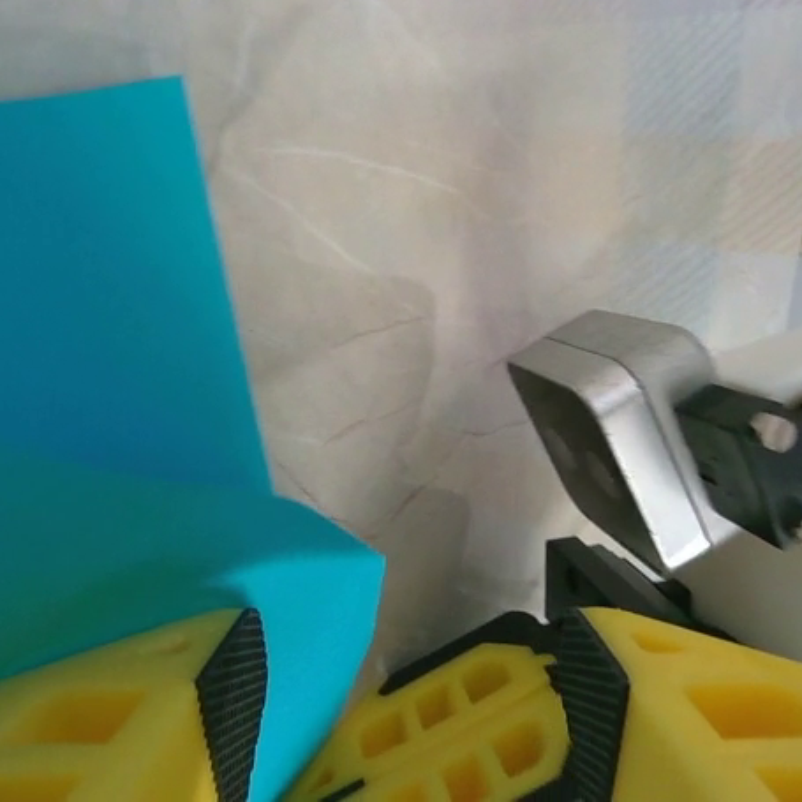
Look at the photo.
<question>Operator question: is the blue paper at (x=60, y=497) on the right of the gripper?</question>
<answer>Nope</answer>
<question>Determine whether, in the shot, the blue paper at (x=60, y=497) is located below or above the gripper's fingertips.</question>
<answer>Above</answer>
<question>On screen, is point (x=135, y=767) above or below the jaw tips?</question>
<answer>Below</answer>
